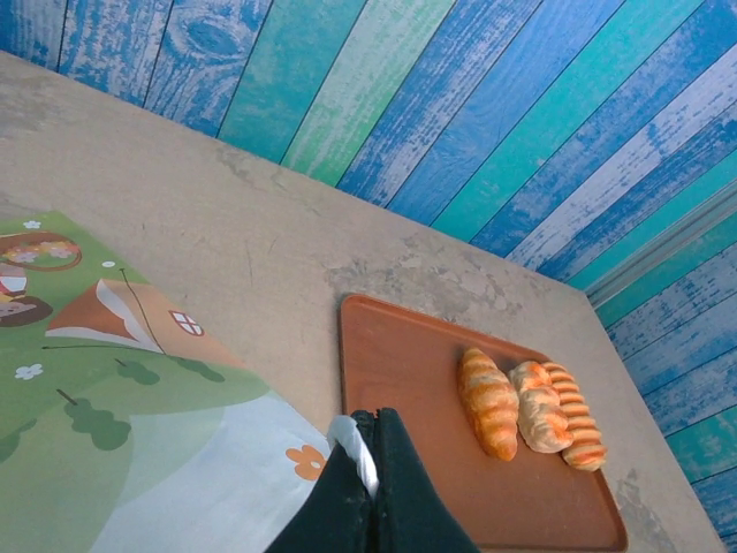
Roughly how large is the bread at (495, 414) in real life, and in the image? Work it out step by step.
True size ≈ 13.3 cm
Endpoints: (472, 349), (511, 459)
Size in the image = √((511 - 472)² + (459 - 349)²) = 117 px
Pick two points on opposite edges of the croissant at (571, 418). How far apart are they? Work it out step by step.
True size ≈ 14.4 cm
Endpoints: (549, 362), (592, 470)
Size in the image = √((592 - 549)² + (470 - 362)²) = 116 px
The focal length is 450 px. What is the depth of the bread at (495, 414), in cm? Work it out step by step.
Distance = focal length × true size / size in the image = 450 × 13.3 / 117 = 51.2 cm
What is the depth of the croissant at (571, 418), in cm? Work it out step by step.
Distance = focal length × true size / size in the image = 450 × 14.4 / 116 = 55.9 cm
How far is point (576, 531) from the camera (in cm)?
49.9
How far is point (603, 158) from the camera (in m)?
0.738
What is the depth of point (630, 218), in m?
0.848
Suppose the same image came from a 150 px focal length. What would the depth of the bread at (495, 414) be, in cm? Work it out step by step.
Distance = focal length × true size / size in the image = 150 × 13.3 / 117 = 17.1 cm
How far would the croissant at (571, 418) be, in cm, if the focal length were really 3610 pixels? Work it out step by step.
Distance = focal length × true size / size in the image = 3610 × 14.4 / 116 = 448.1 cm
